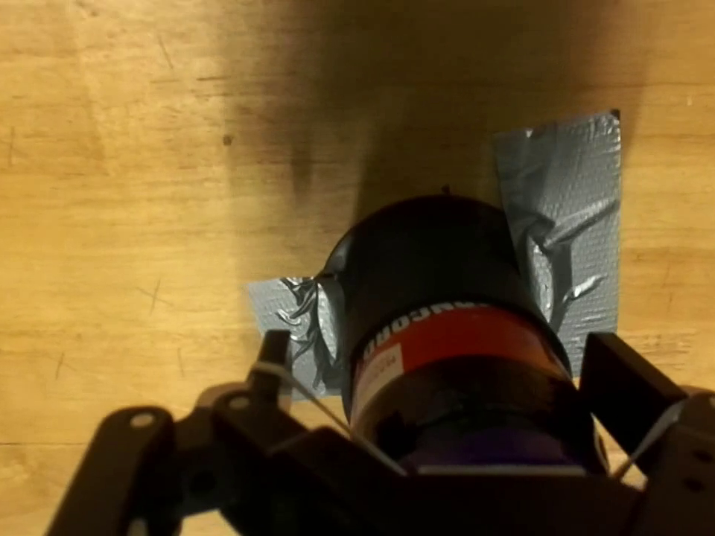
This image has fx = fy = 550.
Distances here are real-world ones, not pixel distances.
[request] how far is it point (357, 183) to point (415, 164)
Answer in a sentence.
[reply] The distance separating point (357, 183) and point (415, 164) is roughly 2.6 cm.
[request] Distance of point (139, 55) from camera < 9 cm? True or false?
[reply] False.
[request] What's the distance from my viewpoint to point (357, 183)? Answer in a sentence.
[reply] Point (357, 183) is at a depth of 23.4 cm.
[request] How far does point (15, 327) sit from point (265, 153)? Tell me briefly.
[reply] Straight-line distance, point (265, 153) to point (15, 327): 15.8 cm.
